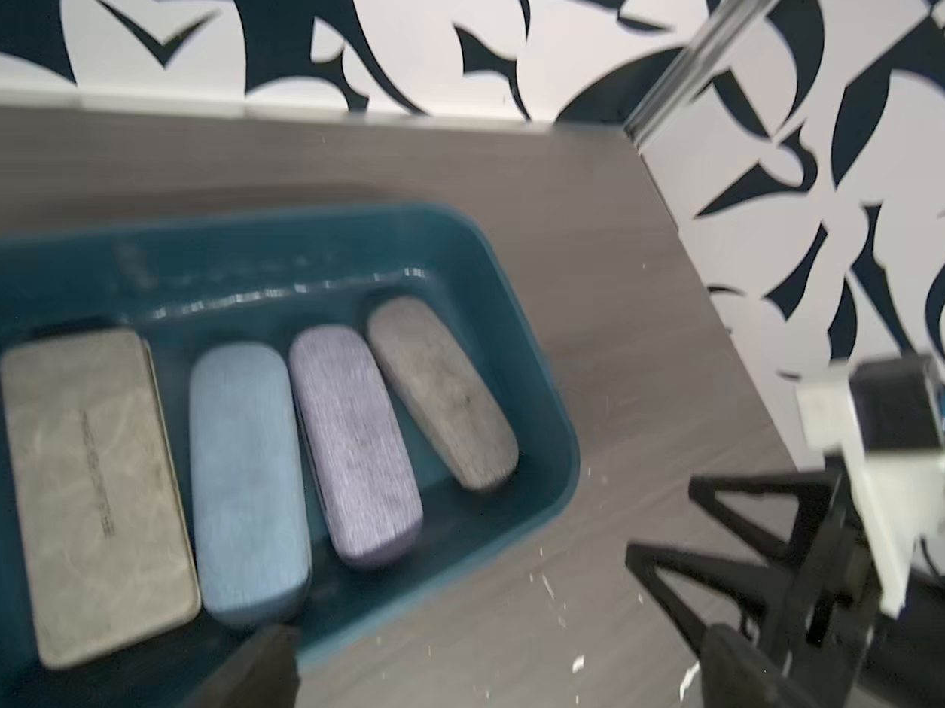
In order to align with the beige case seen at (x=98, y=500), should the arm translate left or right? left
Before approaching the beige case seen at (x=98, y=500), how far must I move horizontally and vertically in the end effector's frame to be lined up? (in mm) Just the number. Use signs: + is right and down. [-193, 79]
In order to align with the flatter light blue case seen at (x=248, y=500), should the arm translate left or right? left
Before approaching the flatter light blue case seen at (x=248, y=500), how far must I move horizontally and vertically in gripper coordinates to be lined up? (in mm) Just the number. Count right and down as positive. [-131, 99]
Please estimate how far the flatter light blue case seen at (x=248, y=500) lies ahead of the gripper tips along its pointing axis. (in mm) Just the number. 162
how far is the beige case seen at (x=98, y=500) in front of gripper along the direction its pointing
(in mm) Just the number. 138
